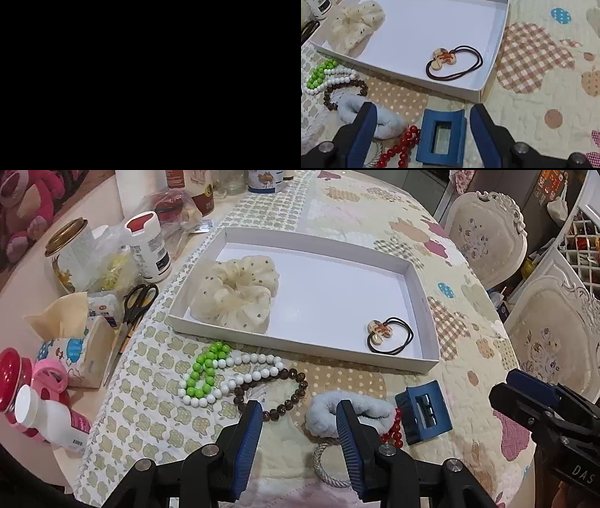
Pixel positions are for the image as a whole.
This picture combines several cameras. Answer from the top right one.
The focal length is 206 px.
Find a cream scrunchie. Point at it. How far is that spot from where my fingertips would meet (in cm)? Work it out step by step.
Where the fingertips would meet: at (422, 111), depth: about 12.9 cm
Cream scrunchie: at (356, 23), depth: about 36.7 cm
Ahead = object depth - fingertip depth = 36.7 - 12.9 = 23.8 cm
Right of the fingertips: about -12.1 cm
Down from the fingertips: about -9.4 cm
Straight-line distance = sqrt(ahead^2 + right^2 + down^2) = sqrt(23.8^2 + (-12.1)^2 + (-9.4)^2) = 28.3 cm
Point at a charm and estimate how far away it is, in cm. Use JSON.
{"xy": [441, 58], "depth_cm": 29.7}
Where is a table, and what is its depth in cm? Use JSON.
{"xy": [547, 93], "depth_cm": 22.9}
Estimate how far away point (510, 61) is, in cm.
27.4
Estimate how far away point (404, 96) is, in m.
0.282
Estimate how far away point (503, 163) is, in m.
0.070
